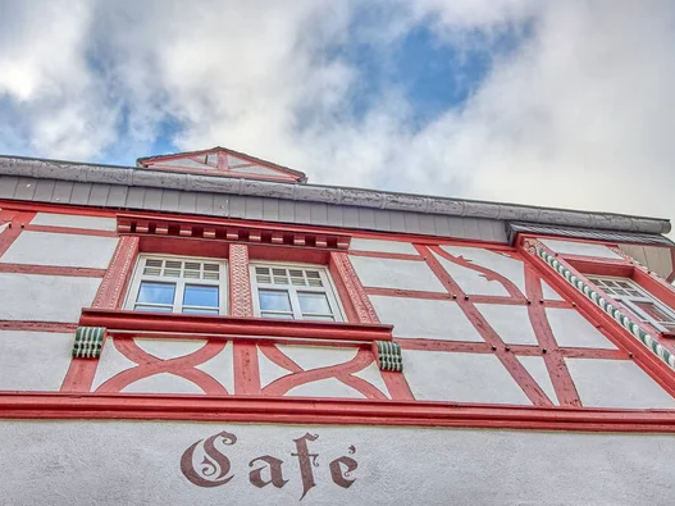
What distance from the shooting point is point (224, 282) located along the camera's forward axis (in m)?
6.85

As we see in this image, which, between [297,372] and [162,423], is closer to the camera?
[162,423]

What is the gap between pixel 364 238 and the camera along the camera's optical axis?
8.14m

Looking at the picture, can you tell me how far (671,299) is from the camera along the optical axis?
770 cm

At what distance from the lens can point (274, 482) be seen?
13.6 ft

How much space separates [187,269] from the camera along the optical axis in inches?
278

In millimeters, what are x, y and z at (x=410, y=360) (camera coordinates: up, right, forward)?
(-953, 646, 5789)

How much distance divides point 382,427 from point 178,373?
160 cm

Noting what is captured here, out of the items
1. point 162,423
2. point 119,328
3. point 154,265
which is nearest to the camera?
point 162,423

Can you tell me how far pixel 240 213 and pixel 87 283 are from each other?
2384 millimetres

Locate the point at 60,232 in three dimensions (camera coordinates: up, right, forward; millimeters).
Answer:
(222, -3002, 6989)

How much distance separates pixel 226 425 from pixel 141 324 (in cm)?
135

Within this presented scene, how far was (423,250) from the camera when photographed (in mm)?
8078

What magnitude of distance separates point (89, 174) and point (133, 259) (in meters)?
1.62

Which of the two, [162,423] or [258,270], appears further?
[258,270]

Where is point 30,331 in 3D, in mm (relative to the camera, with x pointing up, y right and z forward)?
(-630, -2480, 5190)

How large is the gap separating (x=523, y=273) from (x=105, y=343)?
5.03m

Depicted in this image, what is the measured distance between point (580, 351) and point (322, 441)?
318 centimetres

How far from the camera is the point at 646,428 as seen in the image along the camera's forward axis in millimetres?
5302

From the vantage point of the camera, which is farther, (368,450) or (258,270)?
(258,270)

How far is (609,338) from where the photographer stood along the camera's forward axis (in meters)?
6.75

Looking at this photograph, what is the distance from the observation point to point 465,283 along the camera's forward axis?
7.41 metres

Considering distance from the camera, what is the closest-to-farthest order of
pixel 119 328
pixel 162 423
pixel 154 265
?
pixel 162 423 → pixel 119 328 → pixel 154 265
